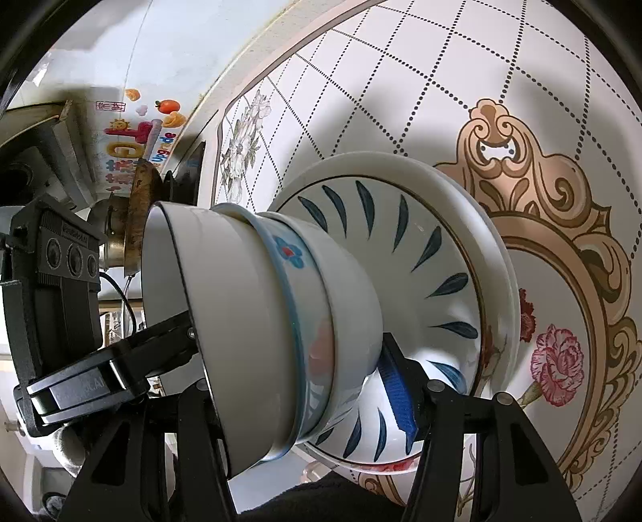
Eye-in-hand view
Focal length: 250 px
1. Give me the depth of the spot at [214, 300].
6.0 centimetres or so.
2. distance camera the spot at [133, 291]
Estimated at 95.7 centimetres.
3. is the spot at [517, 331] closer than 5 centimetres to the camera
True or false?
false
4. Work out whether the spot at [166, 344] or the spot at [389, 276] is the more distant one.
The farther one is the spot at [389, 276].
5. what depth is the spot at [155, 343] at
Maybe 7.0 centimetres.
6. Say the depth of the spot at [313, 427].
It's about 8.3 centimetres away.
